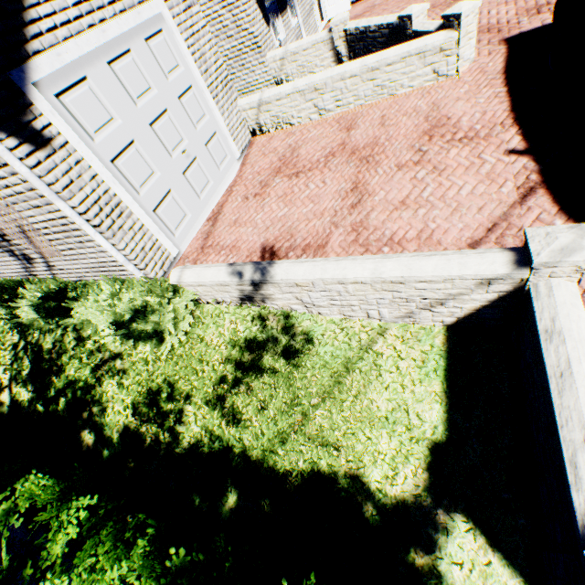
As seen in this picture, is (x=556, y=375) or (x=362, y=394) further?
(x=362, y=394)

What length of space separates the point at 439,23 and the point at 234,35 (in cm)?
554

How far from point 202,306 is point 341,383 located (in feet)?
8.59

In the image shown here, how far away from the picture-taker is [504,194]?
14.4 ft

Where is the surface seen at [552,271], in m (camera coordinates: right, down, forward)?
(2.41, -0.19, 2.71)

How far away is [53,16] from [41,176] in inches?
80.5

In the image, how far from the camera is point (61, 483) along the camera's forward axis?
3.65 meters

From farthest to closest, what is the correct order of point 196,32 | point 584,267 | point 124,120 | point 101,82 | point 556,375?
1. point 196,32
2. point 124,120
3. point 101,82
4. point 584,267
5. point 556,375

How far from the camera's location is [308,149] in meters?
6.66

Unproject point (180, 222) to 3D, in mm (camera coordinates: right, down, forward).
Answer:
(-2158, -1348, 5637)

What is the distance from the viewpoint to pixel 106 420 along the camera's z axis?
5000 mm

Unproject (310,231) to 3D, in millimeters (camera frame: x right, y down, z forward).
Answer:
(320, -1091, 5250)

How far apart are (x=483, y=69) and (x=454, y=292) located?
16.6 feet

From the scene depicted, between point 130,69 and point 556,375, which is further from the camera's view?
point 130,69

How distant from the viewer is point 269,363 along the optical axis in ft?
14.3

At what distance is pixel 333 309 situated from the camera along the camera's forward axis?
4.29m

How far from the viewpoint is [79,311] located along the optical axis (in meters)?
5.09

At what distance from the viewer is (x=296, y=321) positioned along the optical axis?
14.9ft

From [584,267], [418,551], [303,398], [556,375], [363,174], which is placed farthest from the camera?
[363,174]

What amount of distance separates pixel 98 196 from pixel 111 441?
393 cm

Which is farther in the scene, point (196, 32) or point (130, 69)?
point (196, 32)

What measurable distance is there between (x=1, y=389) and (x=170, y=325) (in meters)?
4.63

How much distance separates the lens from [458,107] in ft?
17.6
